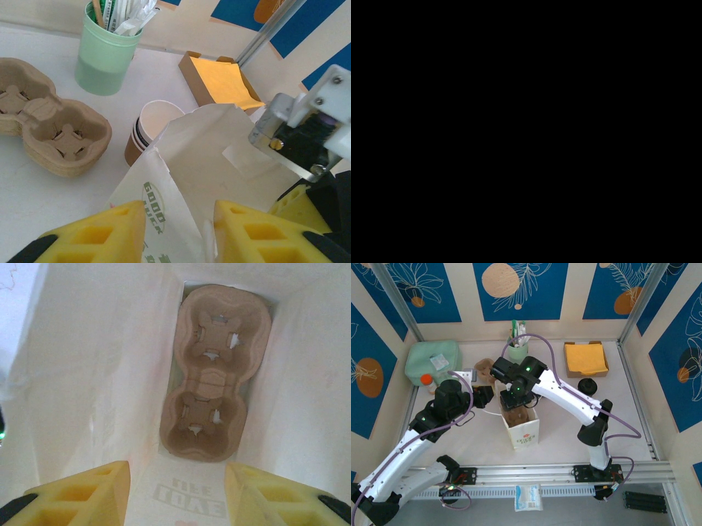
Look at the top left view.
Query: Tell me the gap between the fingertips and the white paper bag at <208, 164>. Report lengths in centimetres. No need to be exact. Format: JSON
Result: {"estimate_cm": 17}
